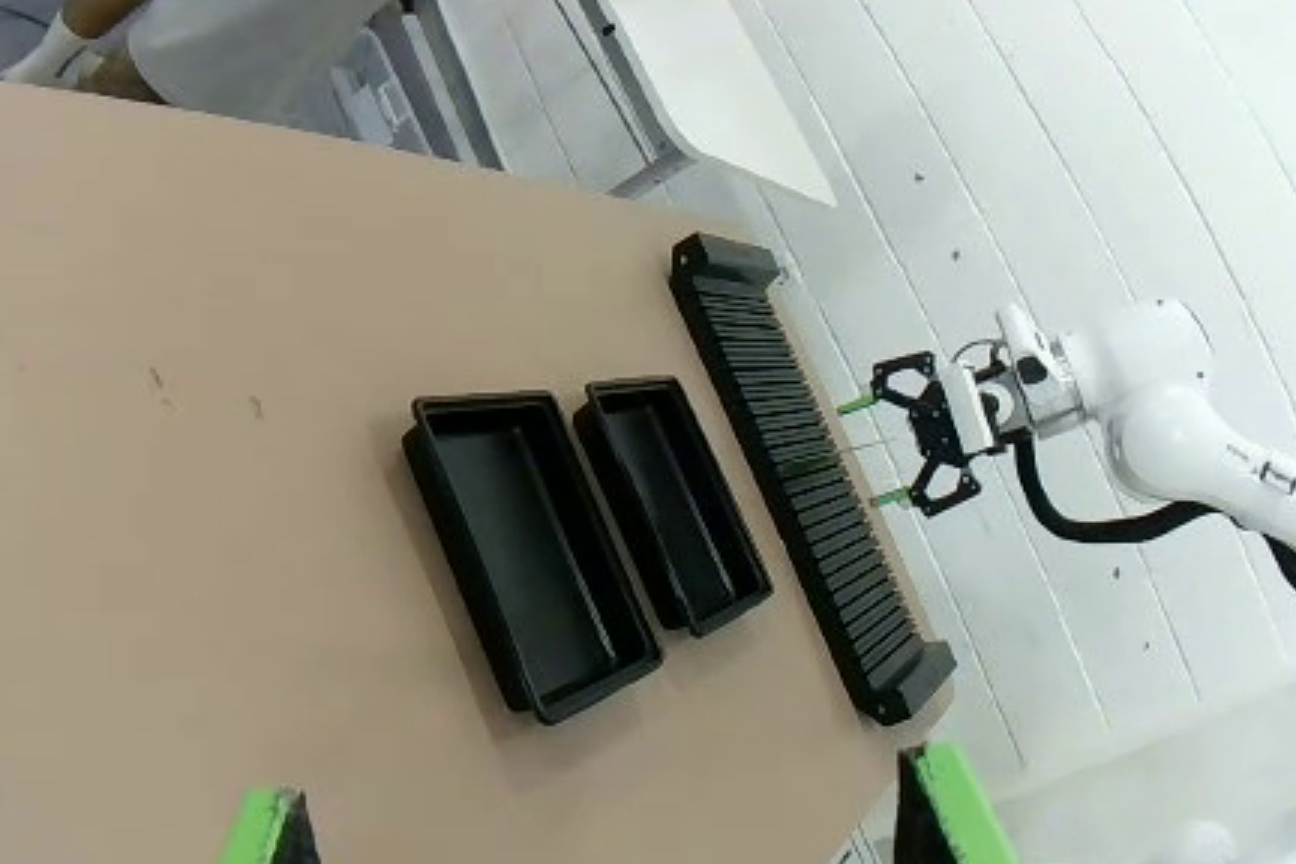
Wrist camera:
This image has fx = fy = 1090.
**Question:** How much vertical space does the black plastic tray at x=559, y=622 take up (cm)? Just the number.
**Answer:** 2.7

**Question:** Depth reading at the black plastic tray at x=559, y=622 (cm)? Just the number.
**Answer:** 63.7

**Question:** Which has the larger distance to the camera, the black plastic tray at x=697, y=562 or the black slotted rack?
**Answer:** black slotted rack

